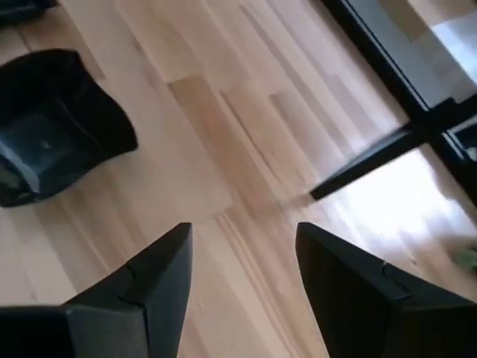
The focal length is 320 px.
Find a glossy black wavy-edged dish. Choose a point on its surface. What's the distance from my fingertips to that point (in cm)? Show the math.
Where the fingertips would meet: pixel (250, 233), depth ≈ 10.9 cm
Glossy black wavy-edged dish: pixel (28, 113), depth ≈ 20.0 cm
Ahead = object depth − fingertip depth = 20.0 − 10.9 = 9.1 cm
Right of the fingertips ≈ -13.0 cm
Down from the fingertips ≈ -5.9 cm
Distance = √(ahead² + right² + down²) = √(9.1² + (-13.0)² + (-5.9)²) = 16.9 cm
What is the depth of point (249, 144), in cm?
28.4
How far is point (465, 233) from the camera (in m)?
0.354
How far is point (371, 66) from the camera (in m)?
0.408
